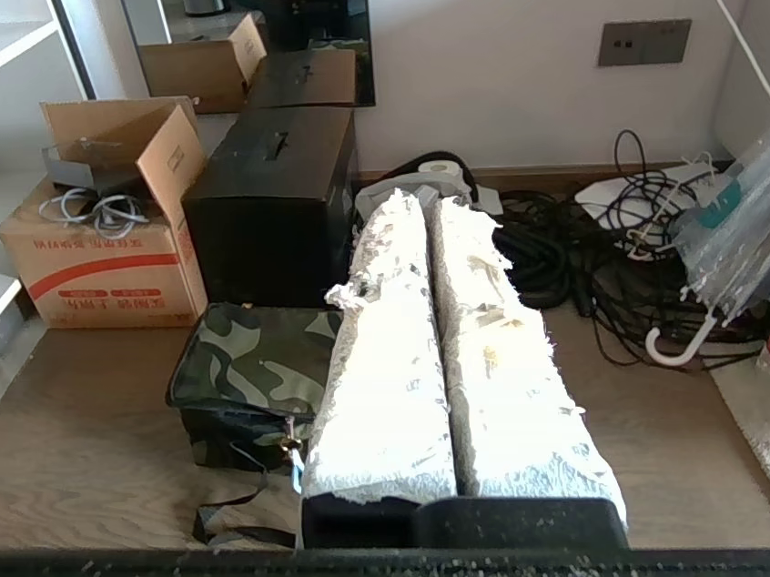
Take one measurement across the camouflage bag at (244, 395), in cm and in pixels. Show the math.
Real size ≈ 23.6 cm
Edges: (228, 467), (265, 308)
Size in the image = √((265 - 228)² + (467 - 308)²) = 163 px
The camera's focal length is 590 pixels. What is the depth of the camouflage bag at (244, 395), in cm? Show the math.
Depth = focal length × real size / size in the image = 590 × 23.6 / 163 = 85.4 cm
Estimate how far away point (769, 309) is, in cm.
98.6
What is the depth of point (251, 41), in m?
1.528
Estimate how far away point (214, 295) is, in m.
1.154
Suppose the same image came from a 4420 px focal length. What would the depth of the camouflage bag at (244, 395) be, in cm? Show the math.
Depth = focal length × real size / size in the image = 4420 × 23.6 / 163 = 640.0 cm
